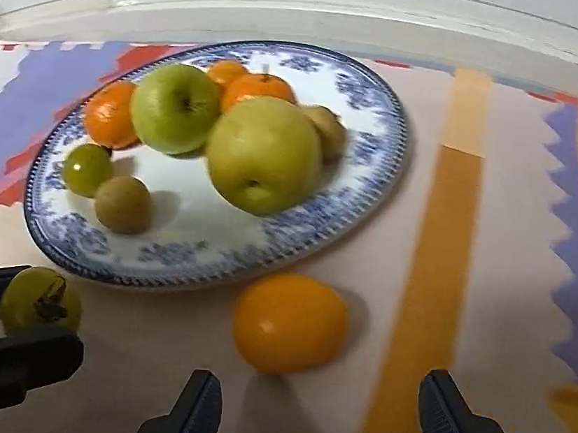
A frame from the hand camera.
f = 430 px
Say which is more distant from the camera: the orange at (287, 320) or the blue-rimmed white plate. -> blue-rimmed white plate
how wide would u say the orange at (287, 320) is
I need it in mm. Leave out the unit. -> 38
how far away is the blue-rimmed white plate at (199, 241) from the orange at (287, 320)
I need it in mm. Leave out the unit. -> 67
